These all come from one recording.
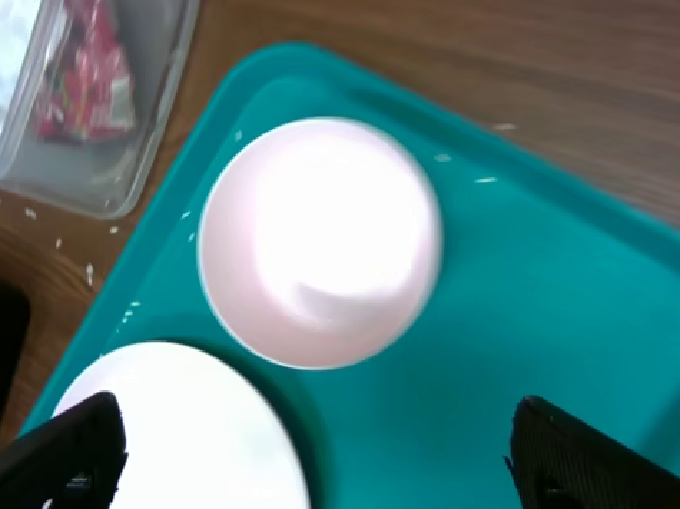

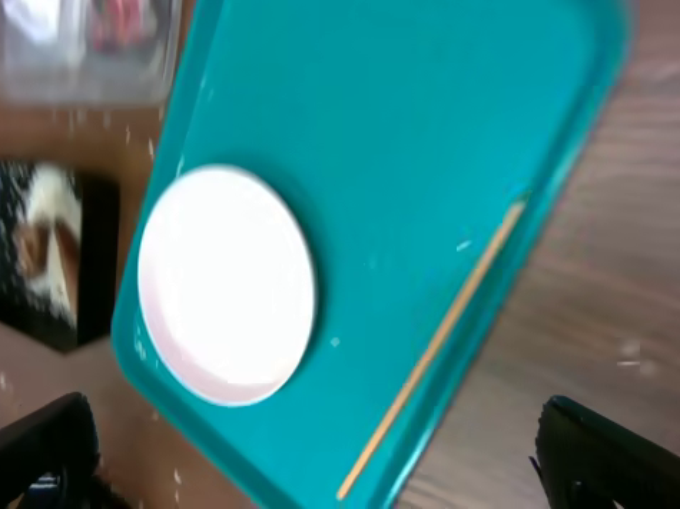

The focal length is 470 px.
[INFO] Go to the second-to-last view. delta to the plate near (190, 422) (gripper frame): left 7.5 cm, down 13.8 cm and forward 13.7 cm
